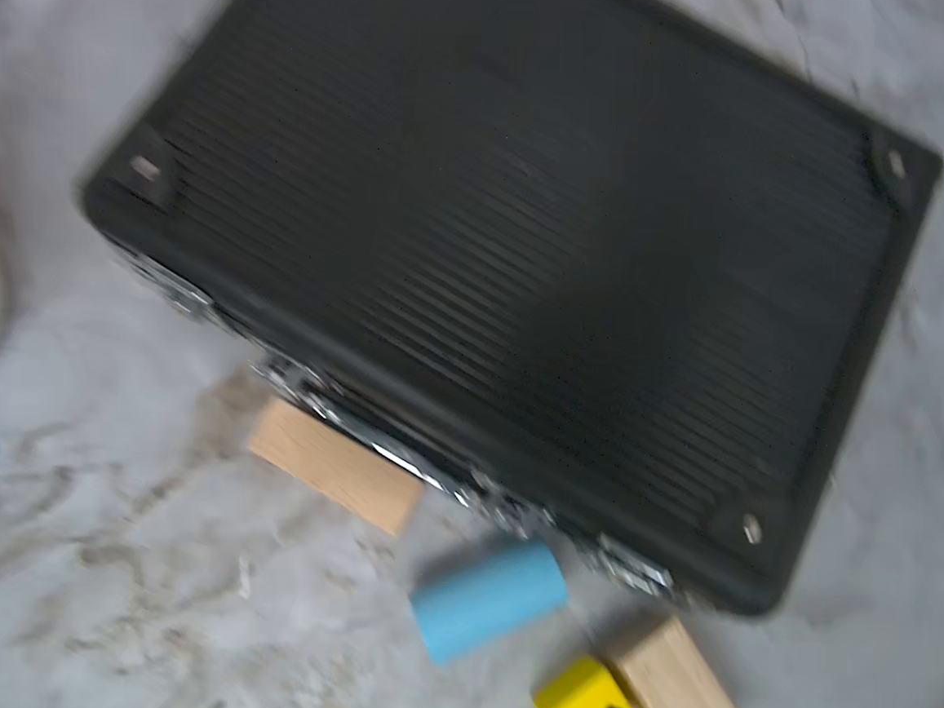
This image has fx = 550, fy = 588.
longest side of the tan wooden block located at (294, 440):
8 cm
